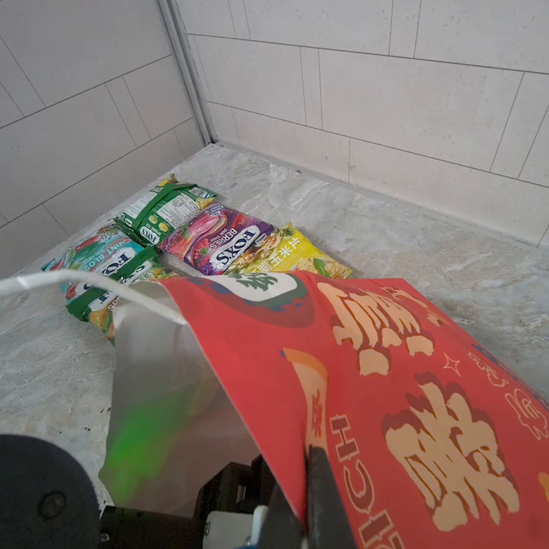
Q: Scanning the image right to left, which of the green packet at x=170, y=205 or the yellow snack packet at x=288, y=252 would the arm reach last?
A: The green packet
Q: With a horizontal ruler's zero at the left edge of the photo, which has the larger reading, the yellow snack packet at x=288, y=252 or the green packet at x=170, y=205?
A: The yellow snack packet
